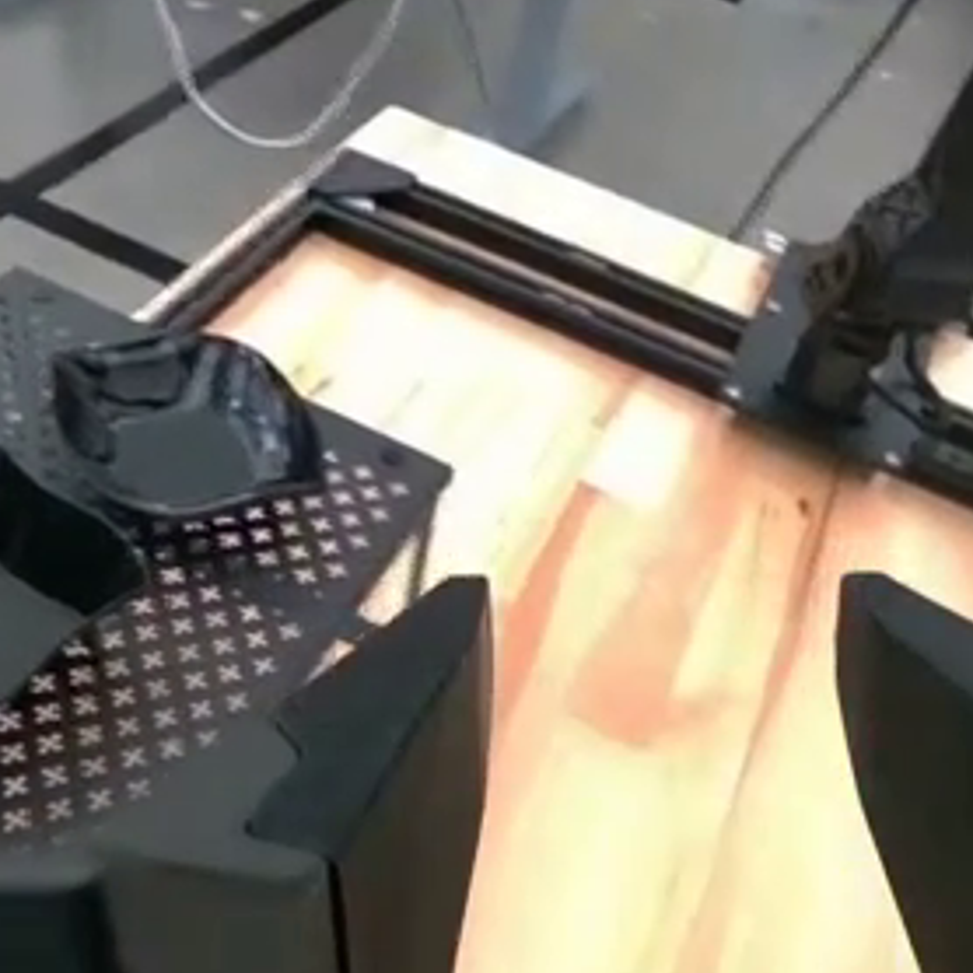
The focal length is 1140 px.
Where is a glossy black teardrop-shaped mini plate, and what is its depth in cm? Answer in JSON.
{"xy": [183, 414], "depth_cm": 43.8}
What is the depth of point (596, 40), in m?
2.97
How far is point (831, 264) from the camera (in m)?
0.69
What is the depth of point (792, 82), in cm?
307.0
